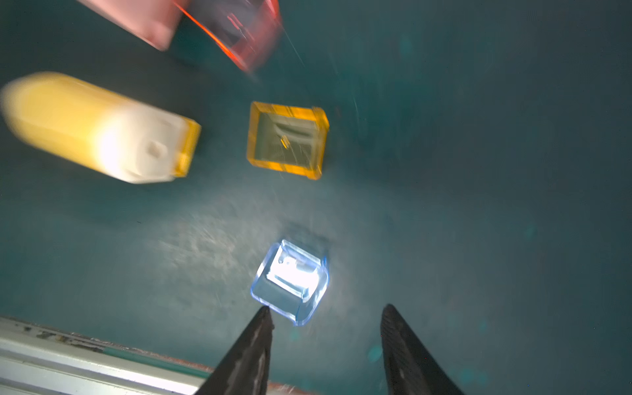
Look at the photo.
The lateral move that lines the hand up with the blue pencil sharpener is 33 mm to the left.
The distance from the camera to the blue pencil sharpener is 223 mm.
